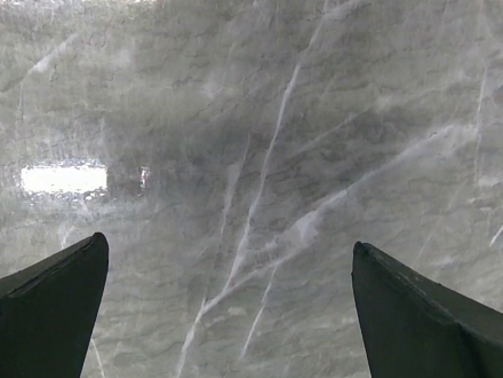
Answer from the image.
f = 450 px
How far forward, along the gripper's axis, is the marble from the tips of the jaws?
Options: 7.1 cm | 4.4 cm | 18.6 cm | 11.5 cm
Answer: 7.1 cm
